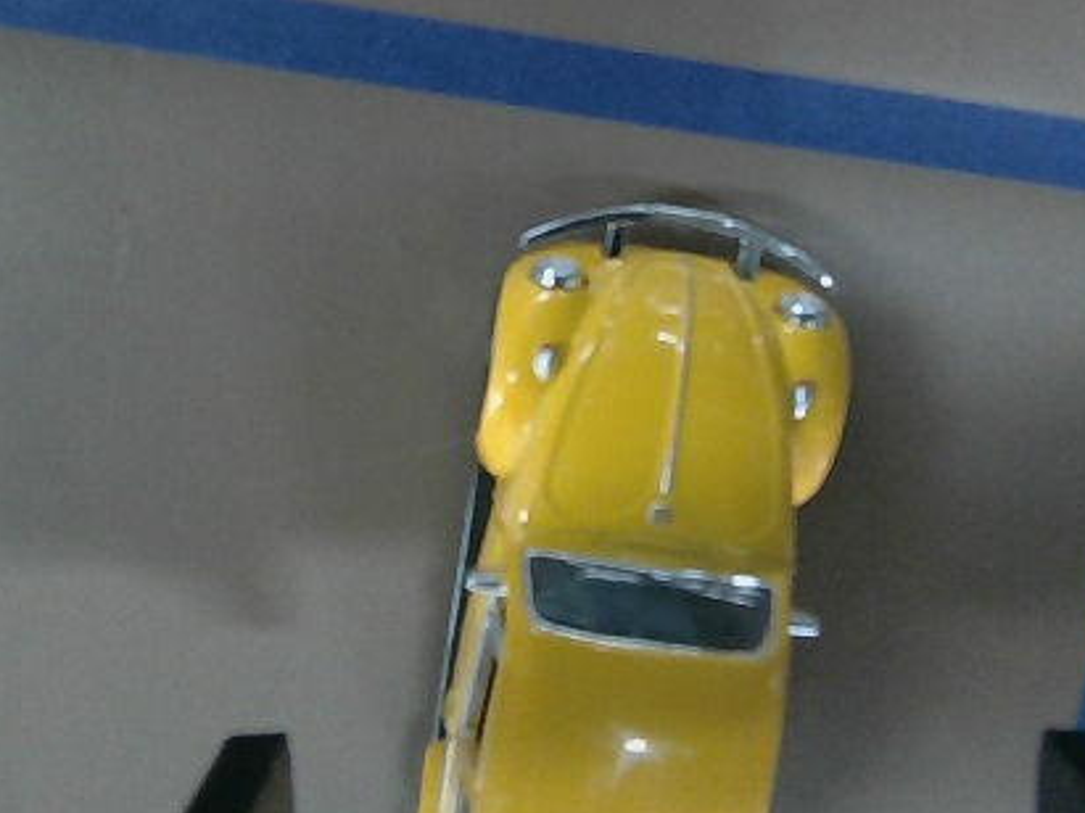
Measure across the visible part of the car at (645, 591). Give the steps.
Physical span ≈ 5.7 cm
Opposite edges: (458, 561), (818, 620)
Span in the image = √((818 − 458)² + (620 − 561)²) = 365 px
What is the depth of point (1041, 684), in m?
0.20
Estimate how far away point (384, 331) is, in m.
0.18
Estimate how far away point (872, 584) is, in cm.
19.0
